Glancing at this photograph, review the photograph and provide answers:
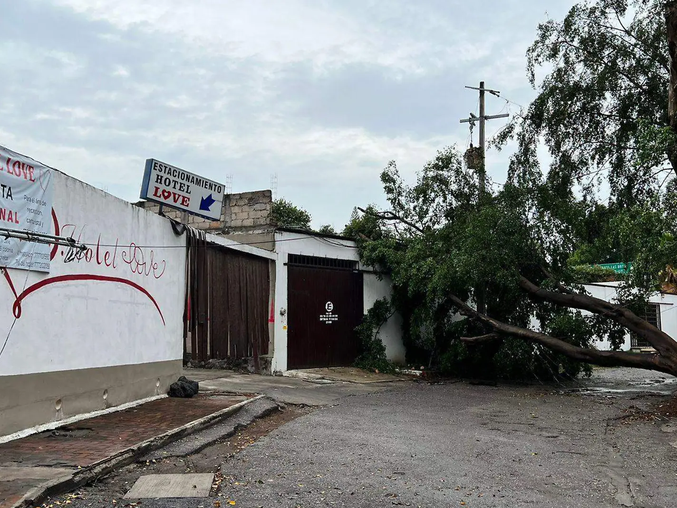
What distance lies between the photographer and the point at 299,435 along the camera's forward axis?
28.7ft

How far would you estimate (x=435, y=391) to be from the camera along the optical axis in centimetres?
1500

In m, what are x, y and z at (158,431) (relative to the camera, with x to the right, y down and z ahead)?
(-2.25, 2.21, 8.35)

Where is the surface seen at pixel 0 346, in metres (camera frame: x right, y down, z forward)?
(-3.95, 1.08, 7.83)

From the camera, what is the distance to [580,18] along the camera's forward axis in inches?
567

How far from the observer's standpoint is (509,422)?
10.5 m

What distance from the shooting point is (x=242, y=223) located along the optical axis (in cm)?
1789

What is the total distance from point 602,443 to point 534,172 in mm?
8170

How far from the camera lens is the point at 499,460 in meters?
7.44

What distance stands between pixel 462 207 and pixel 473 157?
5.55ft

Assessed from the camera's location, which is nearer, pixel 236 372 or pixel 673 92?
pixel 673 92

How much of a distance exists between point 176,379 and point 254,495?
7.01 meters

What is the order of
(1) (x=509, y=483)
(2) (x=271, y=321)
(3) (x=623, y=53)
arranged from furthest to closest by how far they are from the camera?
1. (2) (x=271, y=321)
2. (3) (x=623, y=53)
3. (1) (x=509, y=483)

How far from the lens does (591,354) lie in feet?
49.0

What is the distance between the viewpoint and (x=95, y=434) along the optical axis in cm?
812

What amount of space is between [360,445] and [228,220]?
11.1 metres

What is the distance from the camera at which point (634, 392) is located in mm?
15447

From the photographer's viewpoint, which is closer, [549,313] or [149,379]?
[149,379]

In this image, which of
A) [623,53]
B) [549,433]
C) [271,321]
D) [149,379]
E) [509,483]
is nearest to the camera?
[509,483]

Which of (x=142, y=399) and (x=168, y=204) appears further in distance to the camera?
(x=168, y=204)

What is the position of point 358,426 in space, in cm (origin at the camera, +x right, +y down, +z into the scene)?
(29, 250, 962)

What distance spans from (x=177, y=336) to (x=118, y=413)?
8.88ft

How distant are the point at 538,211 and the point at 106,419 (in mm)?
10424
